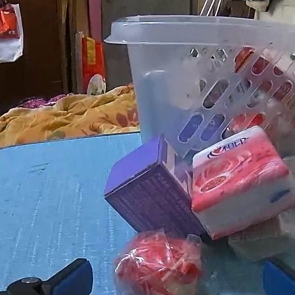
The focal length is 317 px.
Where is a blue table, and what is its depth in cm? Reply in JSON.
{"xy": [29, 209], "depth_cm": 22.9}
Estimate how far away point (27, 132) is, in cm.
97.1
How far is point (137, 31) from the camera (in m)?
0.182
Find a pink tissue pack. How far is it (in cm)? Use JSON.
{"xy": [241, 179], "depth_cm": 15.8}
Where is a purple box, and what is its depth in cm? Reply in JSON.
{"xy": [148, 196], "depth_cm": 16.7}
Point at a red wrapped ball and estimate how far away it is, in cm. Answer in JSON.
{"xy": [158, 275], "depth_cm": 13.1}
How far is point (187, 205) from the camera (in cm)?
16.7
